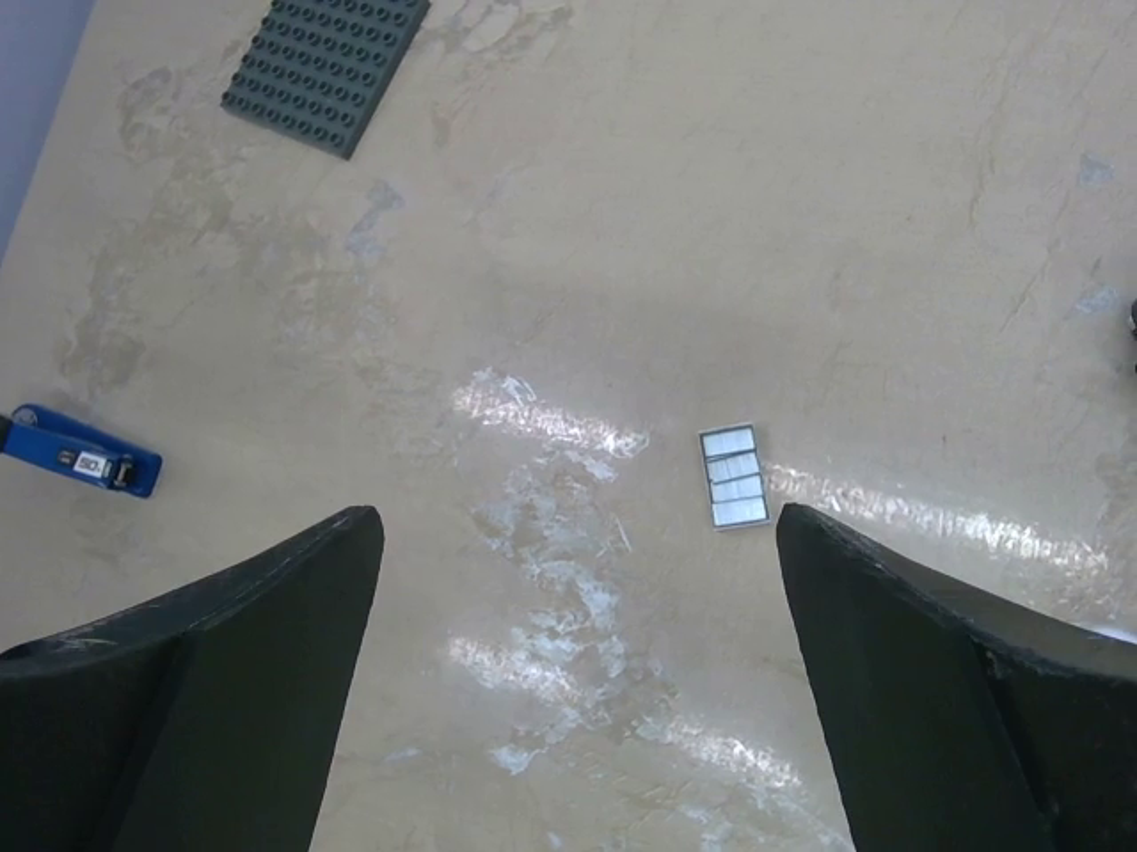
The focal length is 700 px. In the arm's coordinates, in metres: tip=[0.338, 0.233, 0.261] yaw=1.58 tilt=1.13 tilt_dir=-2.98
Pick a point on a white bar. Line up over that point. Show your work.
White bar: at (729, 442)
Where the gripper would land: (719, 569)
Gap right in the image ~ 0.010 m
Gap up in the image ~ 0.066 m
Image right, in the arm's axes = (cos(yaw), sin(yaw)) = (cos(1.58), sin(1.58)) = (-0.009, 1.000)
Image up, in the arm's axes = (-sin(yaw), cos(yaw)) = (-1.000, -0.009)
Move = gap right * image right + gap up * image up = 0.010 * (-0.009, 1.000) + 0.066 * (-1.000, -0.009) = (-0.066, 0.009) m
Target = tip + move = (0.338, 0.233) + (-0.066, 0.009) = (0.272, 0.242) m
Distance to move = sqrt((-0.066)**2 + 0.009**2) = 0.067 m
Lined up to begin with (within 0.02 m)? 0.067 >= 0.02, so no
